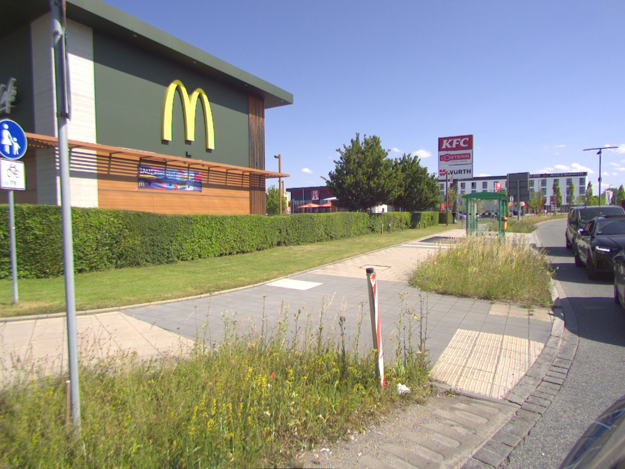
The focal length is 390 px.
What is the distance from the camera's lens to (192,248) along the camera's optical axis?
12379mm

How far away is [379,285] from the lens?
8.84 m

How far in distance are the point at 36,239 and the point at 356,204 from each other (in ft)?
64.7

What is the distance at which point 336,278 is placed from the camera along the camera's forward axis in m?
9.76

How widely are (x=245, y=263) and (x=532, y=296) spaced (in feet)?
24.5

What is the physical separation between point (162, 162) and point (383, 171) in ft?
44.5

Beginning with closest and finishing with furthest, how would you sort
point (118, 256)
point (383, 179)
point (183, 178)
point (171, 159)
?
point (118, 256) < point (171, 159) < point (183, 178) < point (383, 179)

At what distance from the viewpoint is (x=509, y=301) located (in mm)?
7475

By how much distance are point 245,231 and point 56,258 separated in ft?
21.3

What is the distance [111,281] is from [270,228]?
784 cm

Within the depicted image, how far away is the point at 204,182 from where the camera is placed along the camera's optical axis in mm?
20782

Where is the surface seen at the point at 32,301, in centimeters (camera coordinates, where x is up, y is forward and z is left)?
(-109, 637, 475)

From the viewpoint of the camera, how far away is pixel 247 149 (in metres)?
23.9

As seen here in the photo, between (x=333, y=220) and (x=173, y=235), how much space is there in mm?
10345

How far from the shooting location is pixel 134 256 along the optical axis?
35.3 feet

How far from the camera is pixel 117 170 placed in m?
16.3

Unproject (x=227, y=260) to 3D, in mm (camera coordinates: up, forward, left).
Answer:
(-798, 12271, 2705)

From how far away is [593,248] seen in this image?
11.1 meters

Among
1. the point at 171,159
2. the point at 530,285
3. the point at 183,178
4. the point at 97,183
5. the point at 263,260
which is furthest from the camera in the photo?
the point at 183,178

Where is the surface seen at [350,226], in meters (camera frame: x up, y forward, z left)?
(0.42, 22.70, -2.22)

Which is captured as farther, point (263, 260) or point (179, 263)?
point (263, 260)

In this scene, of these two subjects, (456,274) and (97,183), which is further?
(97,183)

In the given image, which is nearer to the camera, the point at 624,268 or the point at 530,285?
the point at 624,268
